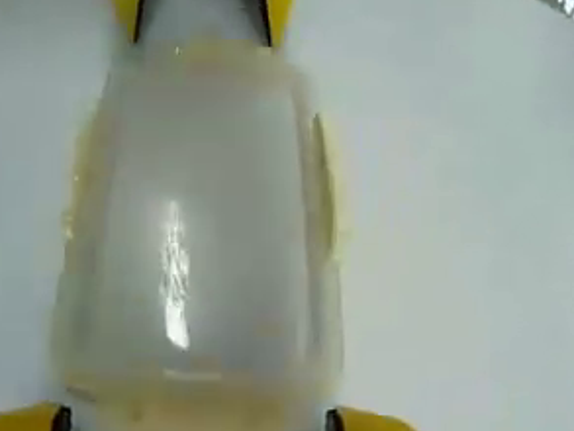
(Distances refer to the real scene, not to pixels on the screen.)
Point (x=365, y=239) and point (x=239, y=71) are 11.5 cm apart.
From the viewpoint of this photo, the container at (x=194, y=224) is 17.0 cm away.
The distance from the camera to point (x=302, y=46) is 24.8 cm.
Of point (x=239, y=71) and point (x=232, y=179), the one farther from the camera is point (x=239, y=71).
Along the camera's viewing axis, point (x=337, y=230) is 18.7 cm out.
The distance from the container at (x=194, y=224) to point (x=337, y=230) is 6.4 cm.
